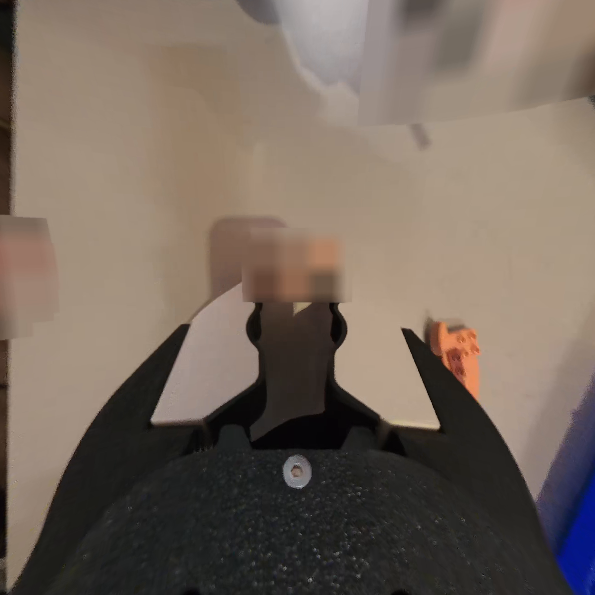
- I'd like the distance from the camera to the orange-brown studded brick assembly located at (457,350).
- Approx. 13.7 centimetres
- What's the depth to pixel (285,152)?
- Approx. 15.1 centimetres
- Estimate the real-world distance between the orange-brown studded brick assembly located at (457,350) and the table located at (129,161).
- Approx. 21.6 centimetres
